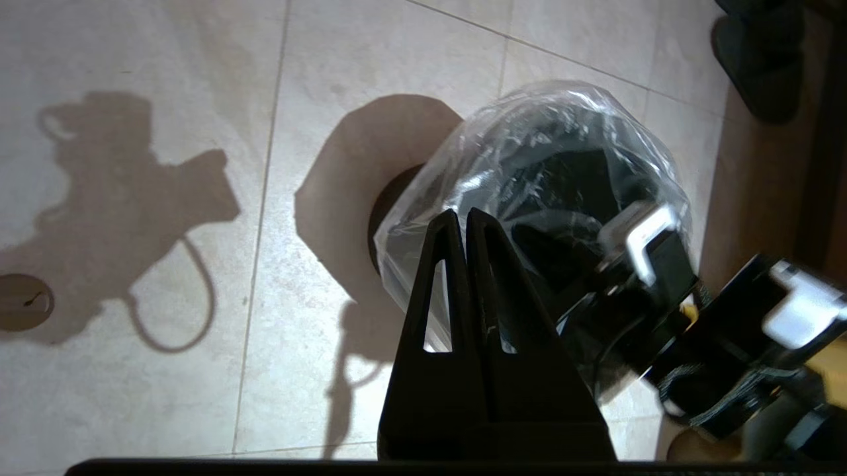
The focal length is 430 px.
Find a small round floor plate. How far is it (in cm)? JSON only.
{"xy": [24, 291], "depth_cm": 43.3}
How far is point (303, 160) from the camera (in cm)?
53.7
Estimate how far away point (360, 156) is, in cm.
56.4
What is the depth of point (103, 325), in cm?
46.5
